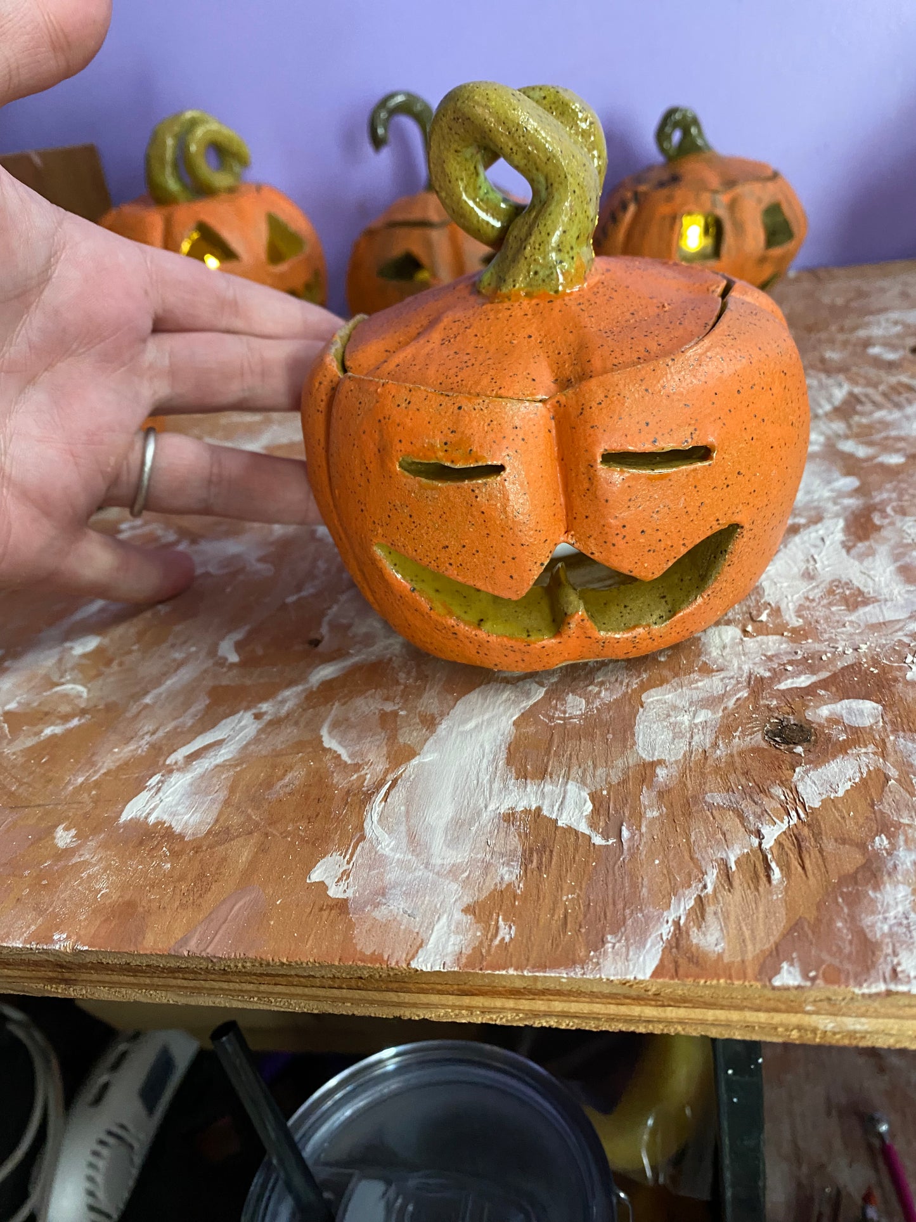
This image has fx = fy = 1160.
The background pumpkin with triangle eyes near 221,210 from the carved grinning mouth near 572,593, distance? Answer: 28.4cm
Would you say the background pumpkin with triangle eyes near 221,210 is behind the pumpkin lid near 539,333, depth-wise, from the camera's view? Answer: Yes
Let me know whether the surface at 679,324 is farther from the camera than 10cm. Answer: Yes
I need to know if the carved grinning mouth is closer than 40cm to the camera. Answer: Yes
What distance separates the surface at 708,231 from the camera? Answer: 45.6cm
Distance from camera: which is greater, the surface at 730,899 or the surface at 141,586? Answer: The surface at 141,586
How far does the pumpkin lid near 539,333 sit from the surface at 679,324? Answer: 2.9cm
